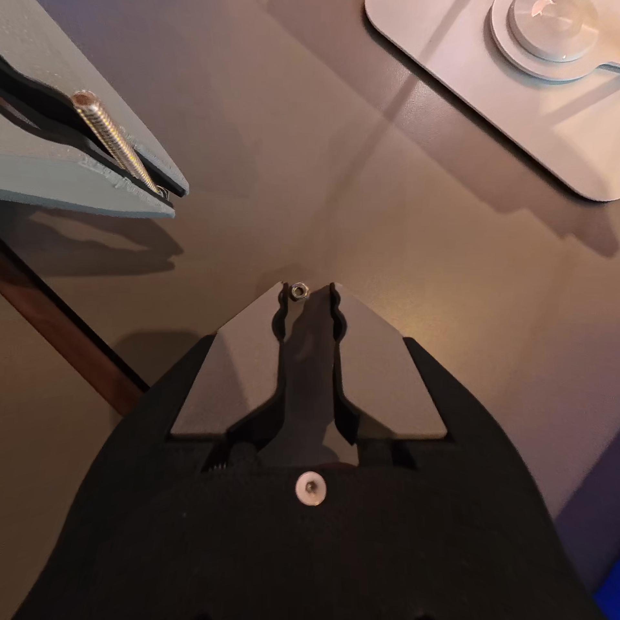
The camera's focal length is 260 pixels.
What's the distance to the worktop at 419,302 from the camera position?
159 millimeters
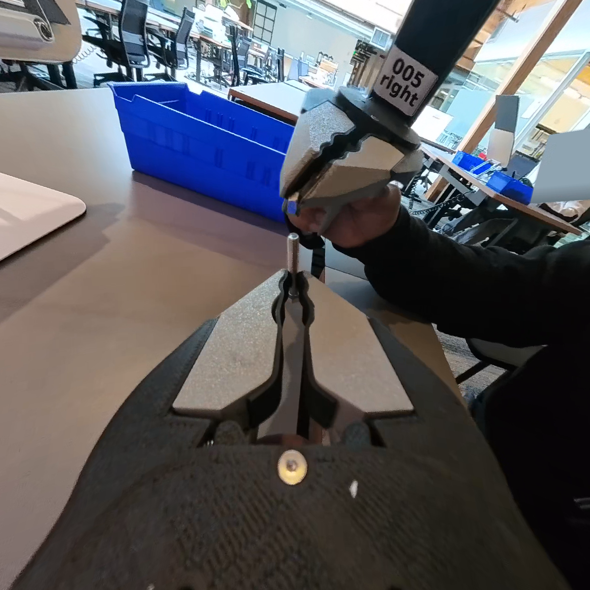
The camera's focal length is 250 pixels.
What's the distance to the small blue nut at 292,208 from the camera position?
112 millimeters
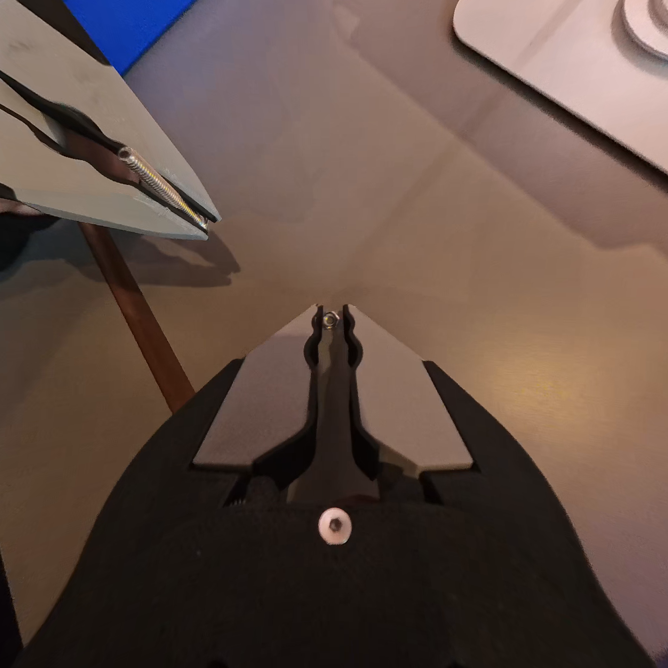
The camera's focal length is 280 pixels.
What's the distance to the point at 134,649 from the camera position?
37 millimeters
